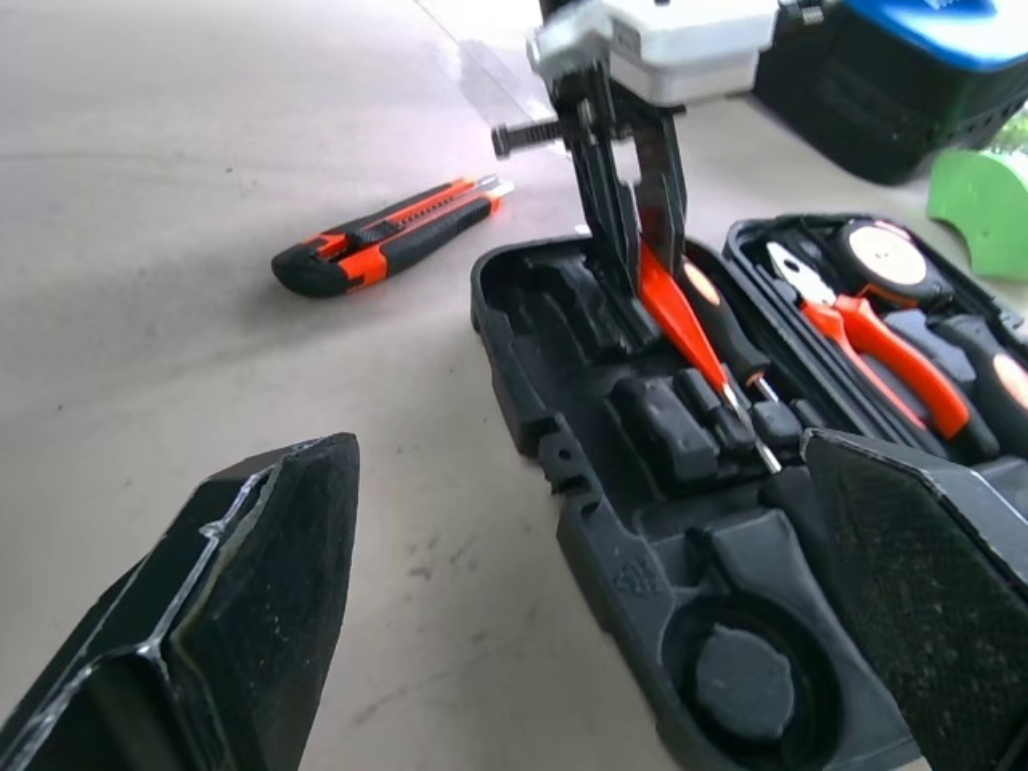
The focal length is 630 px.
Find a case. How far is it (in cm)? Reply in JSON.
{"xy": [694, 550], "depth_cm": 23.0}
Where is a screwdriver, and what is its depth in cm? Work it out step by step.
Pixel: (662, 296)
Edges: (639, 263), (778, 471)
Size in pixels = √((778 − 639)² + (471 − 263)²) = 250 px
True size ≈ 11.2 cm
Depth = focal length × true size / size in pixels = 630 × 11.2 / 250 = 28.2 cm
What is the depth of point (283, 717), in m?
0.070
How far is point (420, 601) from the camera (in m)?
0.219
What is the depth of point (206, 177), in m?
0.353
